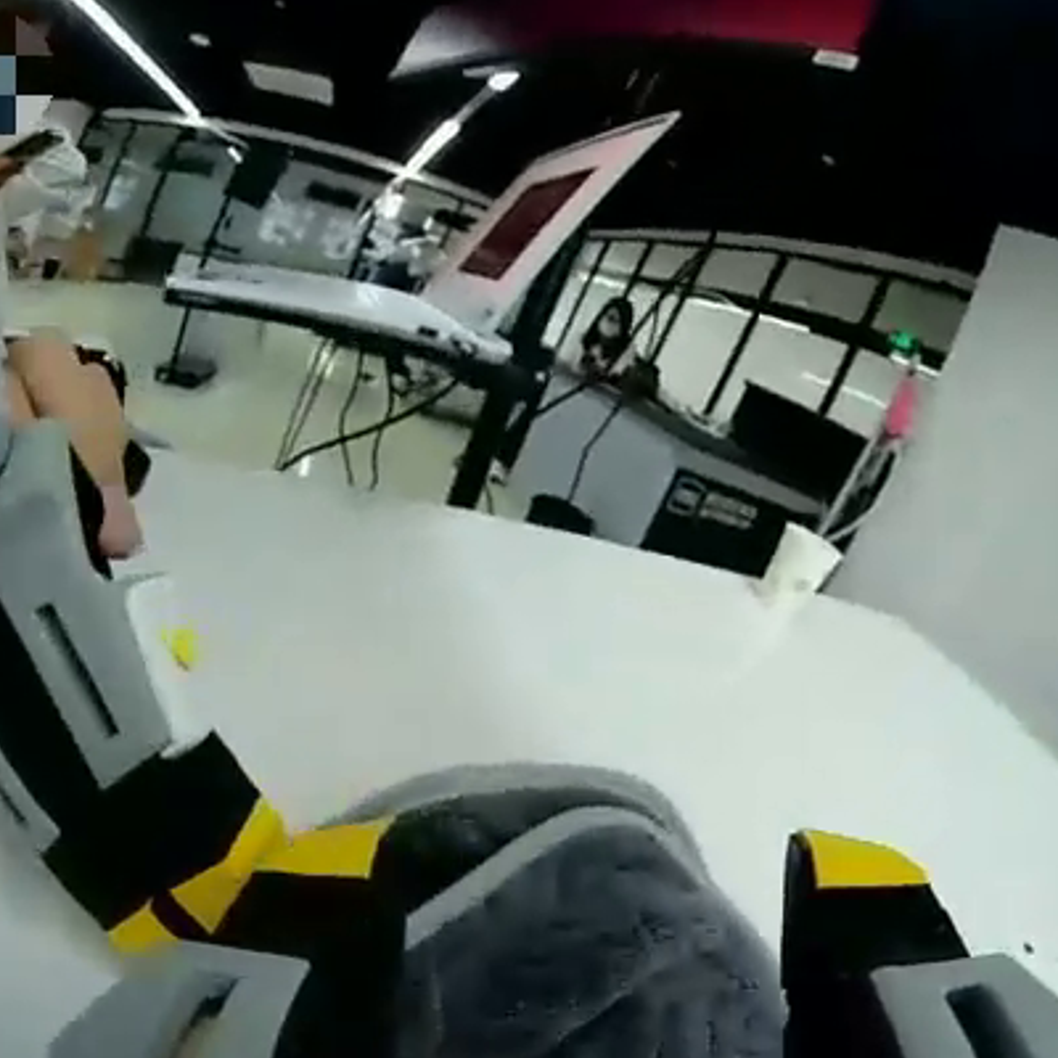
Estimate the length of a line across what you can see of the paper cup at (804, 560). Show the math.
Real span ≈ 7.6 cm
Opposite edges: (787, 600), (816, 534)
Apparent span = √((816 - 787)² + (600 - 534)²) = 72 px
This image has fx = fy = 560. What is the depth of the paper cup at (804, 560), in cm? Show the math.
Distance = focal length × real span / apparent span = 560 × 7.6 / 72 = 59.1 cm
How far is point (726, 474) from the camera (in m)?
2.12
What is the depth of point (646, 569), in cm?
50.1
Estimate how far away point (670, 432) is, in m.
2.10
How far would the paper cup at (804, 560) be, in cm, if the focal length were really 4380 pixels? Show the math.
Distance = focal length × real span / apparent span = 4380 × 7.6 / 72 = 462.3 cm
